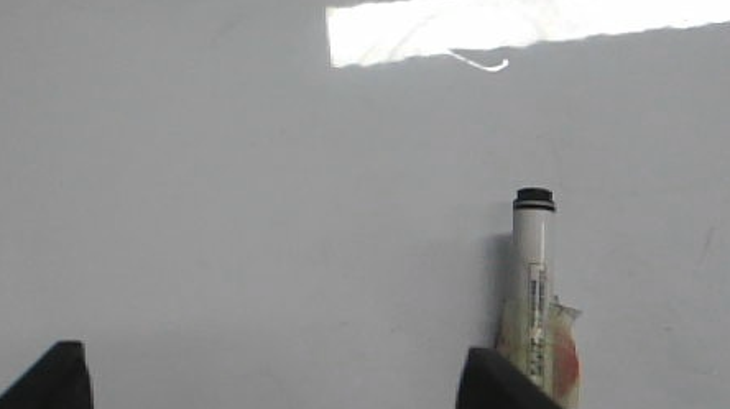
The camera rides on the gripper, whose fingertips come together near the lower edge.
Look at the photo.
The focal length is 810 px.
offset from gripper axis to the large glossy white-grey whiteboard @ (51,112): left 9.1 centimeters, down 2.6 centimeters
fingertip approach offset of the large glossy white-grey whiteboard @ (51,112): 23.5 centimeters
